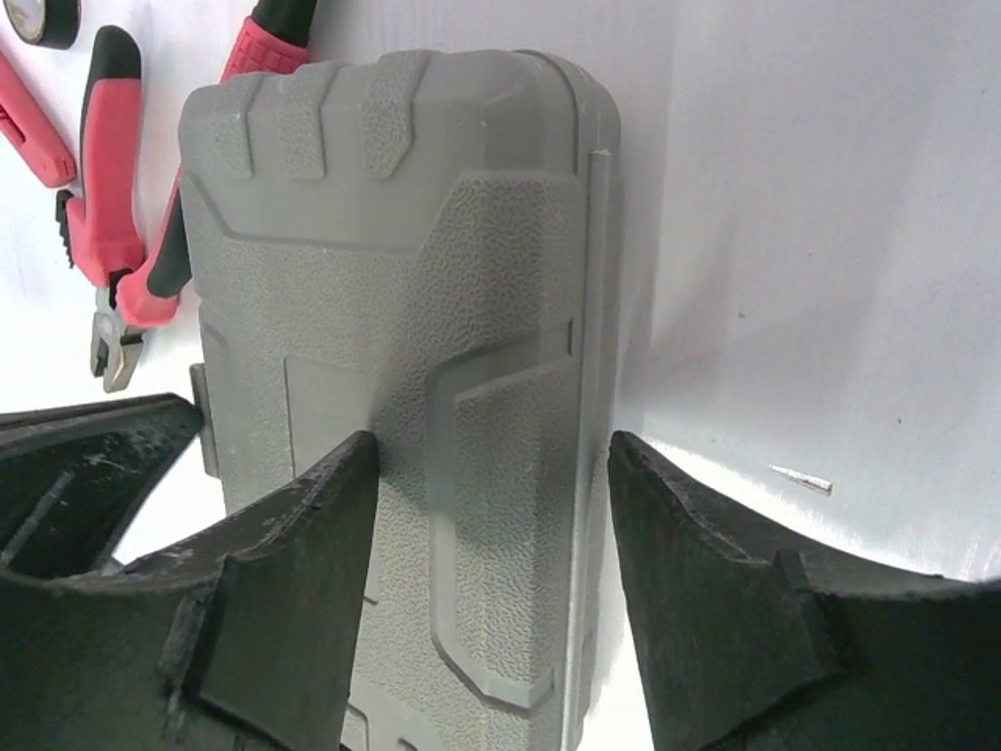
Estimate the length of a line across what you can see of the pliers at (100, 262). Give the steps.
Actual size: about 15.6 cm
Endpoints: (97, 33), (103, 387)
Apparent size = sqrt((103 - 97)^2 + (387 - 33)^2) = 354 px
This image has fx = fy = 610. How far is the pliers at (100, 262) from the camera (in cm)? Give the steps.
Depth = focal length * actual size / apparent size = 610 * 15.6 / 354 = 26.9 cm
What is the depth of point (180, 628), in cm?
5.2
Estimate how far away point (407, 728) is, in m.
0.164
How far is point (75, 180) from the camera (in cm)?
28.4
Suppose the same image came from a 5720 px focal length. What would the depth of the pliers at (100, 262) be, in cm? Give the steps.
Depth = focal length * actual size / apparent size = 5720 * 15.6 / 354 = 252.1 cm
